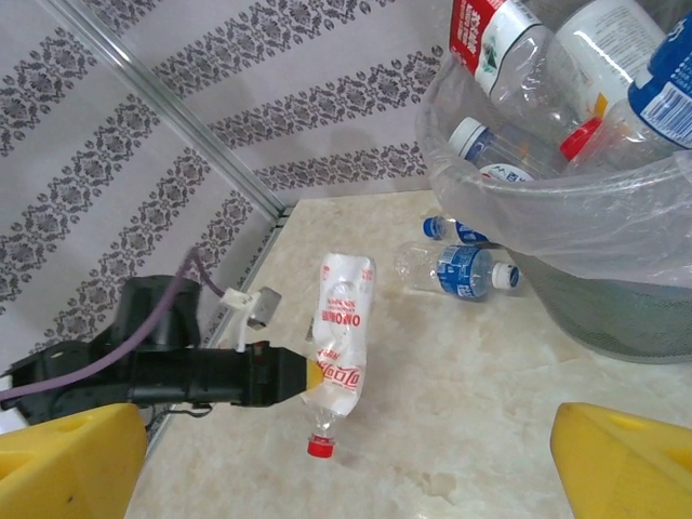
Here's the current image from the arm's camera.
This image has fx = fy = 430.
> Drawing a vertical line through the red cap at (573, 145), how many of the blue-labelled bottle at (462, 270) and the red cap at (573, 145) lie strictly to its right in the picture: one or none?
none
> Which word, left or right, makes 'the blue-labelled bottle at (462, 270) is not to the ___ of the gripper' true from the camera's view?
left
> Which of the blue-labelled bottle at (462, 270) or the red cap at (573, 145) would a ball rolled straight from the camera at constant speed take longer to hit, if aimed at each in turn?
the blue-labelled bottle
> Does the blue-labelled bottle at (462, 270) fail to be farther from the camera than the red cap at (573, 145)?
no
